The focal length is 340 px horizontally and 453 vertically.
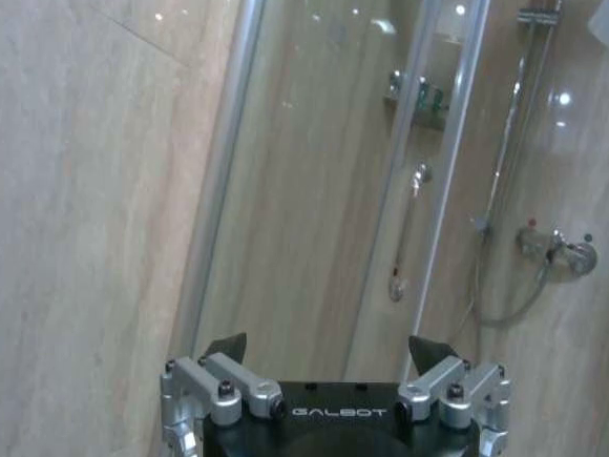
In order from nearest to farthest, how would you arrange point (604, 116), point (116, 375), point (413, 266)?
point (413, 266)
point (116, 375)
point (604, 116)

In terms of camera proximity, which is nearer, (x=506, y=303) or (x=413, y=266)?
(x=413, y=266)

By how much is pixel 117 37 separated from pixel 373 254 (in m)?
0.453

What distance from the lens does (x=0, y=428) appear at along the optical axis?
0.507 meters

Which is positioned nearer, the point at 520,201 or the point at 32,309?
the point at 32,309

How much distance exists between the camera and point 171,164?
62.7cm

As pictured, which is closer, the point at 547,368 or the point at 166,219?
the point at 166,219

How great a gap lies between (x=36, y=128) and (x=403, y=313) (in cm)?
53.4

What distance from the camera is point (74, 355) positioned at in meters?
0.563

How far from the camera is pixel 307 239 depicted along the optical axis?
56.0 centimetres

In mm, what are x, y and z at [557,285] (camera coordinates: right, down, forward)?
(744, 125, 989)

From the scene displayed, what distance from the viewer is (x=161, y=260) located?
64.8 centimetres

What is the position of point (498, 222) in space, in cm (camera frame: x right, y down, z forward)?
(62.7, -1.6, 109.3)

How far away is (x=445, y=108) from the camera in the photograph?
46.8 centimetres

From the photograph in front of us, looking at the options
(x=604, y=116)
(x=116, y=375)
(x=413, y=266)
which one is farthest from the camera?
(x=604, y=116)

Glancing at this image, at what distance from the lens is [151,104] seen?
580 mm

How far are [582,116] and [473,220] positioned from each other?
372mm

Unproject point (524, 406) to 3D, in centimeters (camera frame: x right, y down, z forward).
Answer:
(65.3, 39.4, 99.6)

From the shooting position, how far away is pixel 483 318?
1.085 metres

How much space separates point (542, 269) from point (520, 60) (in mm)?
506

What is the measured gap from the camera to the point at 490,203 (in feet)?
3.631

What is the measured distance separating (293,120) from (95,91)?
1.000 feet

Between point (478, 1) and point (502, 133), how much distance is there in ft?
2.534
